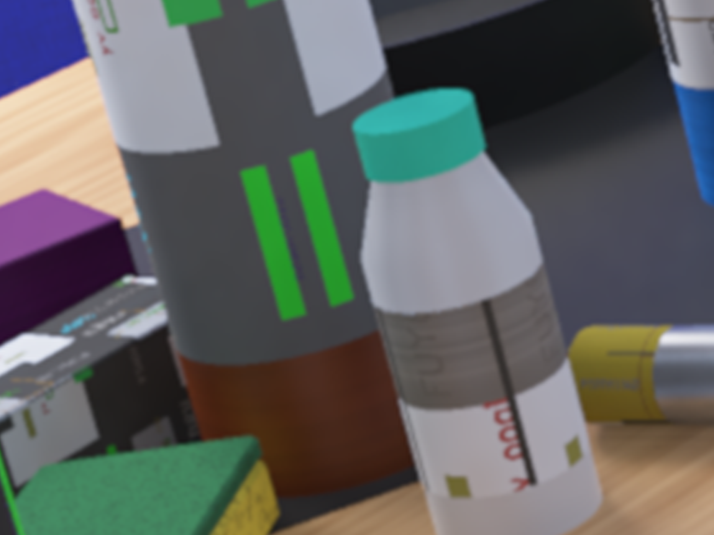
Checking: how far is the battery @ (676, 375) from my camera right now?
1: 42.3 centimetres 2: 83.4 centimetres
2
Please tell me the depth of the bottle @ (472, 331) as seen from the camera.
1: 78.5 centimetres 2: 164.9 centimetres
1
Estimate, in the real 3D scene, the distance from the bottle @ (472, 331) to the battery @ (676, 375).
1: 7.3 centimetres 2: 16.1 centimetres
1
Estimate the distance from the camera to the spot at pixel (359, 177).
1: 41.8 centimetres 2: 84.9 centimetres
2
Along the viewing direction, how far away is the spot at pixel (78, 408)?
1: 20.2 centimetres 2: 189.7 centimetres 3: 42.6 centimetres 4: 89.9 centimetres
4
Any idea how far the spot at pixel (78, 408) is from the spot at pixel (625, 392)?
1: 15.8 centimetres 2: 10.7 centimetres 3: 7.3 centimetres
1
